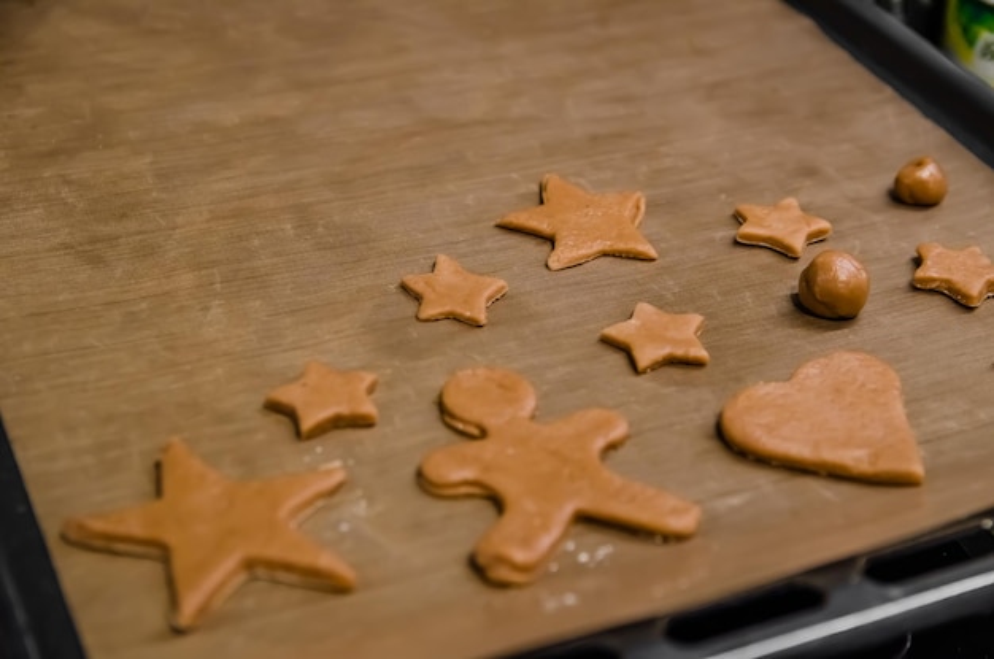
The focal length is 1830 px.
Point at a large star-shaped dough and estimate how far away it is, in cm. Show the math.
Pixel: (221, 532)
Edge pixels: (62, 529), (351, 570)
Size in the image = sqrt((351 - 62)**2 + (570 - 529)**2) = 292 px
True size ~ 7.9 cm
Distance = focal length * true size / size in the image = 1830 * 7.9 / 292 = 49.5 cm
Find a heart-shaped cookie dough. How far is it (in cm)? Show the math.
Pixel: (829, 421)
Edge pixels: (721, 410), (913, 434)
Size in the image = sqrt((913 - 721)**2 + (434 - 410)**2) = 193 px
True size ~ 5.7 cm
Distance = focal length * true size / size in the image = 1830 * 5.7 / 193 = 54.0 cm
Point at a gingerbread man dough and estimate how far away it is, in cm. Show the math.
Pixel: (537, 474)
Edge pixels: (442, 413), (689, 534)
Size in the image = sqrt((689 - 442)**2 + (534 - 413)**2) = 275 px
True size ~ 7.8 cm
Distance = focal length * true size / size in the image = 1830 * 7.8 / 275 = 51.9 cm
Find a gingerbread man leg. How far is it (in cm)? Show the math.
Pixel: (640, 507)
Edge pixels: (589, 497), (699, 521)
Size in the image = sqrt((699 - 589)**2 + (521 - 497)**2) = 113 px
True size ~ 3.1 cm
Distance = focal length * true size / size in the image = 1830 * 3.1 / 113 = 50.2 cm
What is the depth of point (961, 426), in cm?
54.7
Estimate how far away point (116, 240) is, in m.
0.617
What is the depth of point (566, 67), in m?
0.746
